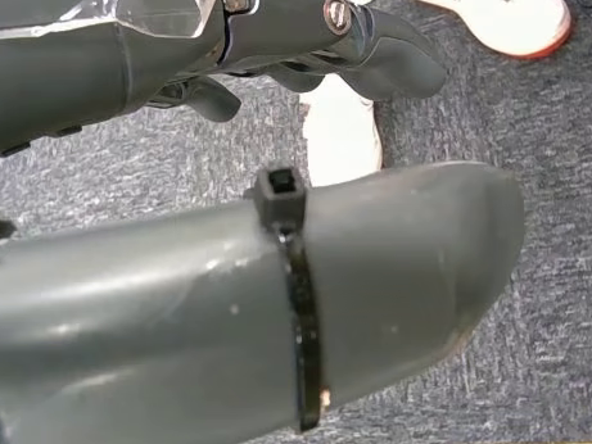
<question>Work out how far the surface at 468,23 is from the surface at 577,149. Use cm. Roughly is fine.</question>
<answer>~22 cm</answer>
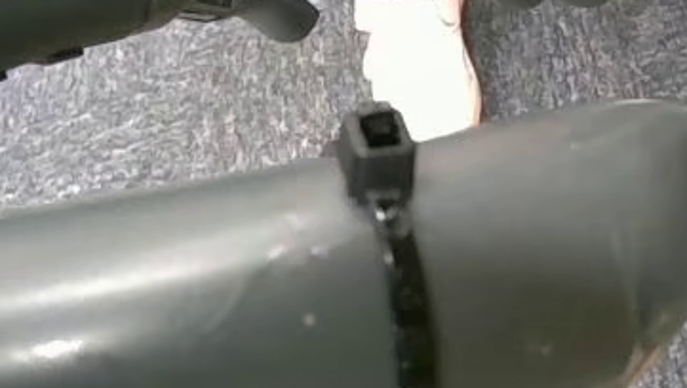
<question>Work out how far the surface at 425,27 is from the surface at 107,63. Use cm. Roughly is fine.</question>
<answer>~45 cm</answer>
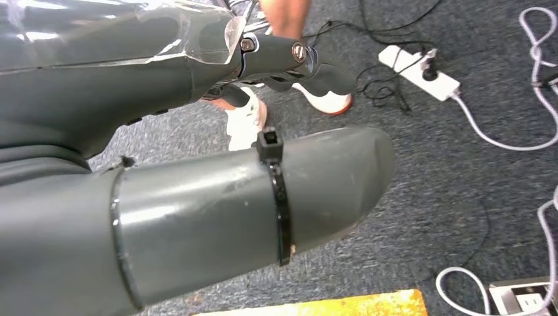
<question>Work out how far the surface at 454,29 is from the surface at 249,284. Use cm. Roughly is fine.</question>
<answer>~84 cm</answer>
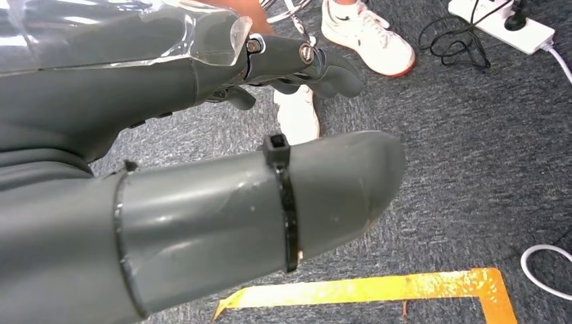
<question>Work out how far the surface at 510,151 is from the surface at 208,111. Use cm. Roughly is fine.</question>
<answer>~77 cm</answer>
